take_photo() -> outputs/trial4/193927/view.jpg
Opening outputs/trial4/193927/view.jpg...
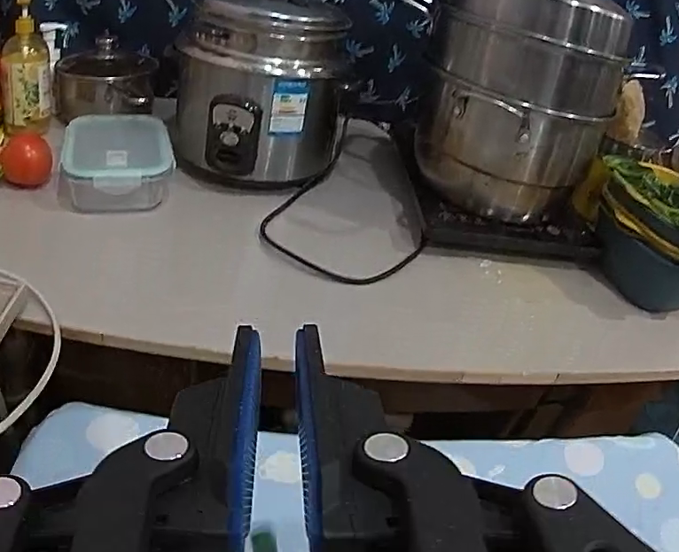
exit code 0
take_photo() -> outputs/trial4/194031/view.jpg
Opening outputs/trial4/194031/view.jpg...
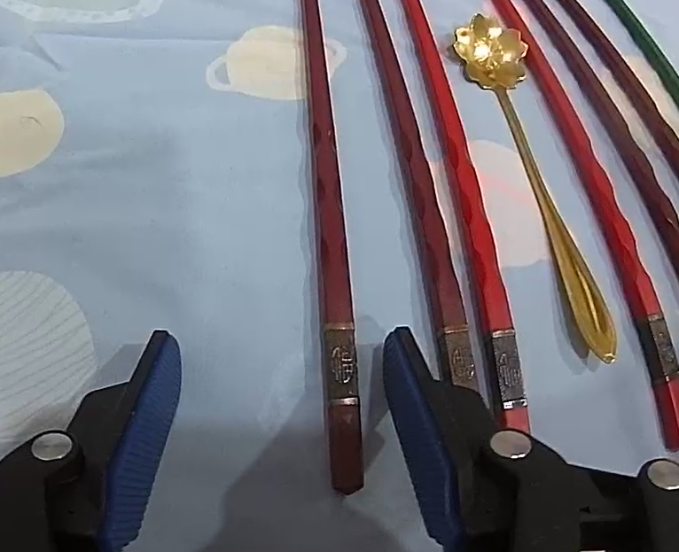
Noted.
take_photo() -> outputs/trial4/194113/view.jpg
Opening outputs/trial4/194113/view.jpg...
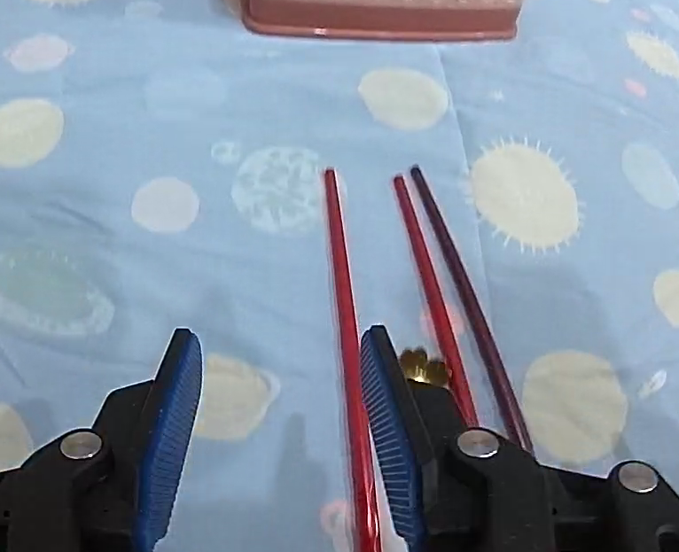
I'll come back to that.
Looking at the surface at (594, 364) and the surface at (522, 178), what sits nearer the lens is the surface at (594, 364).
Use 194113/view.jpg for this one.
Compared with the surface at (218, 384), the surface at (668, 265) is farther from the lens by 6.5 cm.
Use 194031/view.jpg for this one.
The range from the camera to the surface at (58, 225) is 13.5 cm.
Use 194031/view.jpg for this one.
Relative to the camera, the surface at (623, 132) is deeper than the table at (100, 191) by 2.8 cm.
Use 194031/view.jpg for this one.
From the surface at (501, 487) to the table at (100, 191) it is 12.4 cm.
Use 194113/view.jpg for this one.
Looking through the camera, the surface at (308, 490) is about 18.5 cm away.
